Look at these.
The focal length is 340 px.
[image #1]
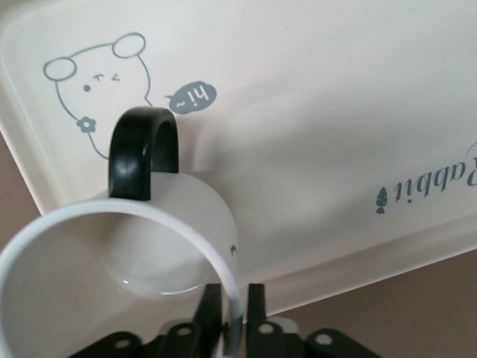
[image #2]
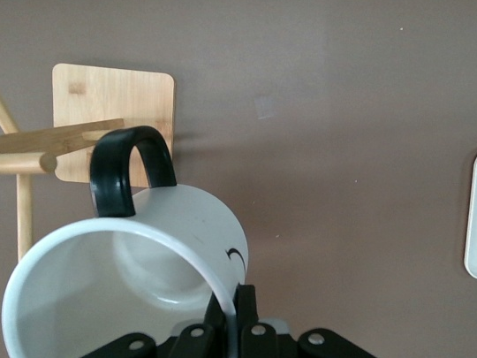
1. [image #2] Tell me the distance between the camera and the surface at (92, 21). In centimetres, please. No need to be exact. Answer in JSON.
{"answer_cm": 45}
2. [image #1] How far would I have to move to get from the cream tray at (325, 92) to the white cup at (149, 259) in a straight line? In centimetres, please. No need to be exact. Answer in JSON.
{"answer_cm": 14}
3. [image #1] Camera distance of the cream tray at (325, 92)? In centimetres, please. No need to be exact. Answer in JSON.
{"answer_cm": 20}
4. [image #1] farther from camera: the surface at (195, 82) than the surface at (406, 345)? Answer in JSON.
{"answer": false}
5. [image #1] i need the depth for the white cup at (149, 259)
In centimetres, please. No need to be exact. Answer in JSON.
{"answer_cm": 21}
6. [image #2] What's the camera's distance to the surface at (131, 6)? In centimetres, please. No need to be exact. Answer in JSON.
{"answer_cm": 45}
